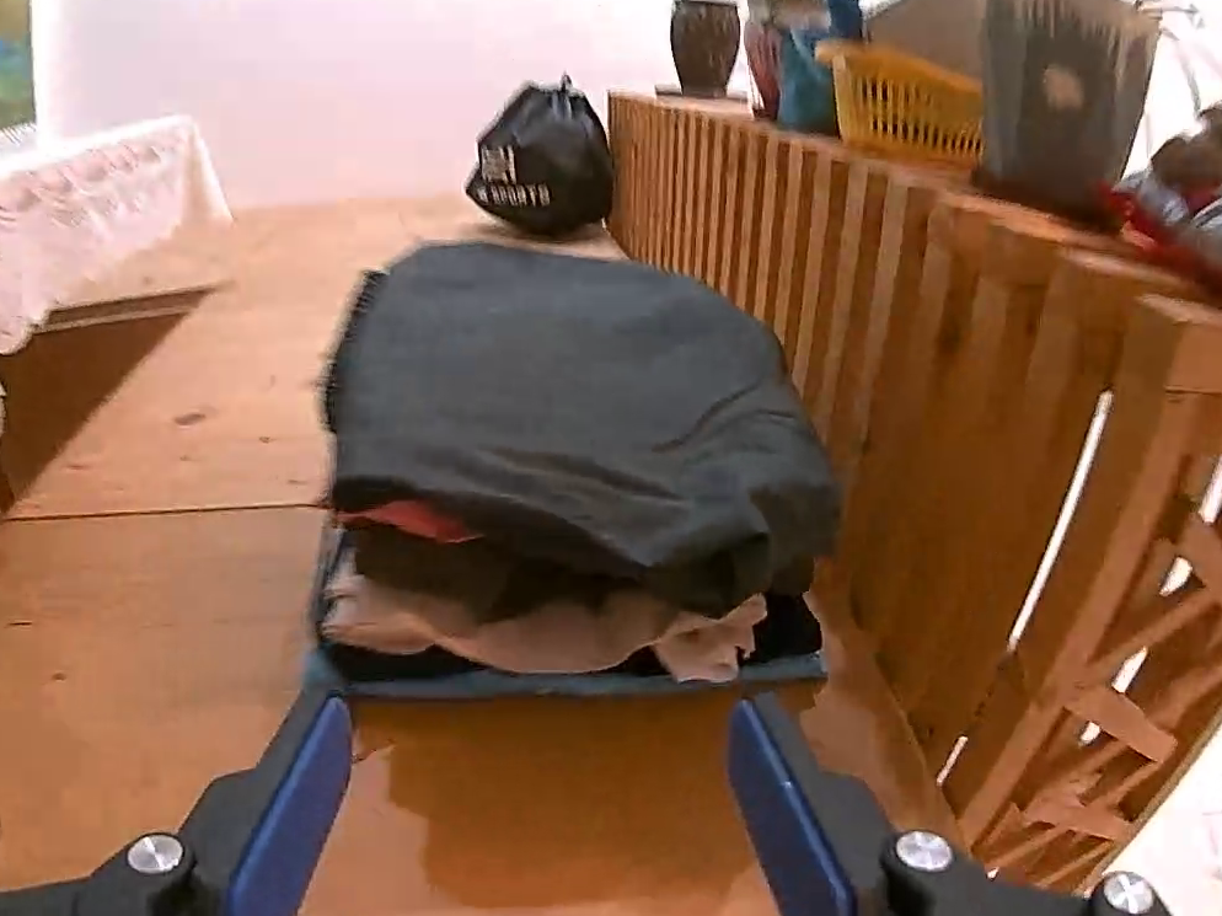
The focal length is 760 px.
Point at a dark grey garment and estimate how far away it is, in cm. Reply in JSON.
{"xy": [598, 416], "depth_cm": 35.9}
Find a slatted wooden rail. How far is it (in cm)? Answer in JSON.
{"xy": [1097, 482], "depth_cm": 23.8}
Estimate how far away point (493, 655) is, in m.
0.36
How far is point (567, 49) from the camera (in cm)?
148.5
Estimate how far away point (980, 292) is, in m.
0.31
